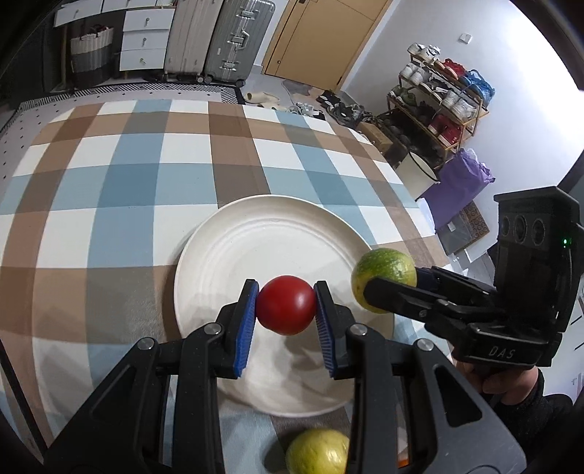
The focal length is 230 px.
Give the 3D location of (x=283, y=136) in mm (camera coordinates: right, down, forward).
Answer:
(-5, -188, 435)

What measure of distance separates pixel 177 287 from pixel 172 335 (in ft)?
0.17

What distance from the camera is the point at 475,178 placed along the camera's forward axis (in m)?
1.14

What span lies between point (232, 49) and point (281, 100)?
29.84 inches

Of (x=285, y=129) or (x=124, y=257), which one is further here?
(x=285, y=129)

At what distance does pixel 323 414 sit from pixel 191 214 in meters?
0.27

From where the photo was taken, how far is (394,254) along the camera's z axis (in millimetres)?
172

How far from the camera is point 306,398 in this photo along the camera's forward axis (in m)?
0.16

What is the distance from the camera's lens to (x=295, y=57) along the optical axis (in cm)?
242.2

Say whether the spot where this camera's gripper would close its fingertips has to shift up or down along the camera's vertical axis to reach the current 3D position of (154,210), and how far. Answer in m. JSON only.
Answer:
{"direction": "up", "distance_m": 0.055}

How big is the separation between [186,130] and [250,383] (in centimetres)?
38.2

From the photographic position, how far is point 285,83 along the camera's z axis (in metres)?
2.50

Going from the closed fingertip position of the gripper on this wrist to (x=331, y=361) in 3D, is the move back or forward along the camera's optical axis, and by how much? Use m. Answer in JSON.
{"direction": "back", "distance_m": 0.062}

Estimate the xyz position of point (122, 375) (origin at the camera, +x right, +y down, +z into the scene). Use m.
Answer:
(-0.054, 0.048, 0.046)

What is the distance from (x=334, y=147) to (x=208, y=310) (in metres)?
0.44

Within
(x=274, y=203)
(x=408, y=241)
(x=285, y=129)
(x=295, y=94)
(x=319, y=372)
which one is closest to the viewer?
(x=319, y=372)

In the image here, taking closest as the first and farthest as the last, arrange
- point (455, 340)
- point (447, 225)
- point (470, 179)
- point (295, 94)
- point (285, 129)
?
point (455, 340)
point (285, 129)
point (470, 179)
point (447, 225)
point (295, 94)

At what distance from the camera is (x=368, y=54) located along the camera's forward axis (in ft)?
7.86

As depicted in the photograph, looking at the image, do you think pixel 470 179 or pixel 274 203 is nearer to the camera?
pixel 274 203

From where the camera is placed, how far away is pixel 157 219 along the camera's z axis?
231 millimetres

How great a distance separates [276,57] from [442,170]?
249.3 cm

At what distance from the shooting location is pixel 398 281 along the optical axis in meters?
0.16

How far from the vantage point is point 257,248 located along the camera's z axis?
25.3 centimetres

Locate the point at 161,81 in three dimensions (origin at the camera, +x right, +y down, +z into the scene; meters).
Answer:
(-1.105, -1.298, 1.445)

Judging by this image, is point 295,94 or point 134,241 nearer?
point 134,241

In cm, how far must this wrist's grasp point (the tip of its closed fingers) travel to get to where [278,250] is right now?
13.1

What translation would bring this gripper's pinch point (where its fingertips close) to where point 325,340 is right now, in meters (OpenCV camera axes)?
(0.017, 0.012, -0.047)
